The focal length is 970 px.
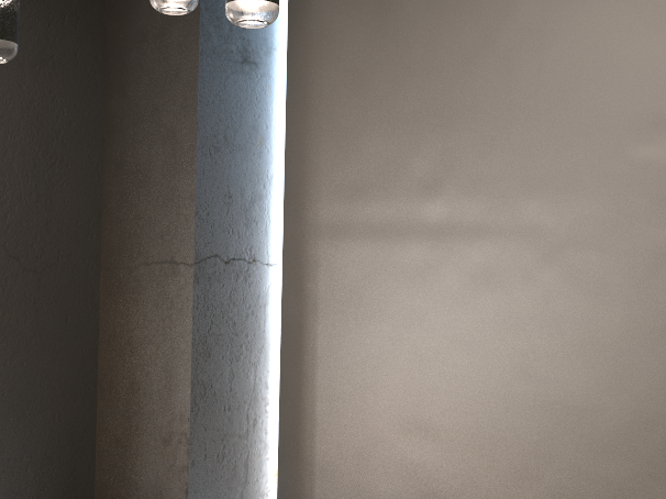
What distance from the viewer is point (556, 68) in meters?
3.11

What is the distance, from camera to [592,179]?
301 centimetres

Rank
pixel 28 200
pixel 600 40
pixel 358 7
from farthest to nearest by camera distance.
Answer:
pixel 28 200
pixel 358 7
pixel 600 40

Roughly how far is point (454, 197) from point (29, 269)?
180cm

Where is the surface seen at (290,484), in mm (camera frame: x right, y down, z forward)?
(-173, 947, 3946)

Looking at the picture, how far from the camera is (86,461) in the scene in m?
4.17

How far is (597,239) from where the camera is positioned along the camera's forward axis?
3.00 metres

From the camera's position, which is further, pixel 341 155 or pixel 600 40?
pixel 341 155

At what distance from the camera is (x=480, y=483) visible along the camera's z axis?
10.8 ft

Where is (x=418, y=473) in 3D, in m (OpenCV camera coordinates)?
(0.30, 0.79, 3.48)

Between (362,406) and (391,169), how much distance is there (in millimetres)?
890

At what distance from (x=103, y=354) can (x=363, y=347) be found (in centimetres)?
122

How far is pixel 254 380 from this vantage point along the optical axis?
3.95 m

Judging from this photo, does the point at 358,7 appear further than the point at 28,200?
No

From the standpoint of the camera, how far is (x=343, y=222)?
3.76m

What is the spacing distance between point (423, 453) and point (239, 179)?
1283 mm

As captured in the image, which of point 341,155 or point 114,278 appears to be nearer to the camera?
point 341,155

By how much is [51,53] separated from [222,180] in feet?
3.15

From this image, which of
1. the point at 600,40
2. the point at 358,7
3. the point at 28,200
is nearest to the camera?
the point at 600,40

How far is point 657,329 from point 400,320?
97cm

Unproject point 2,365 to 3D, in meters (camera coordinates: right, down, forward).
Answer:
(-1.35, 0.47, 3.89)

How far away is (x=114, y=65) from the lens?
4.16 m

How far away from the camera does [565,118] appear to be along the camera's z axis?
3.08m
